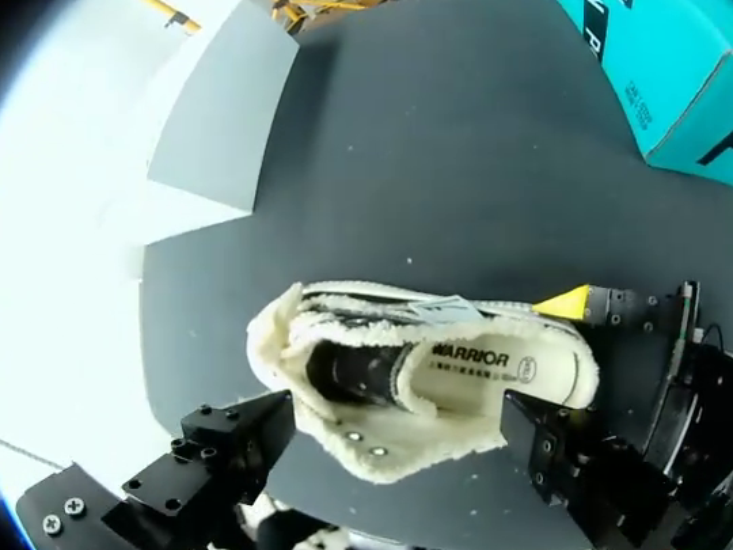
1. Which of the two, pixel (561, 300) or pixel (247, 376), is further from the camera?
Pixel (247, 376).
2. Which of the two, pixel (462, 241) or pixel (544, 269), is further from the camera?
Pixel (462, 241).
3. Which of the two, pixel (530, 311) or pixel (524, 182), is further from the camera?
Pixel (524, 182).
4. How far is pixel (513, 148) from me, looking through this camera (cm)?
~19.7 centimetres.
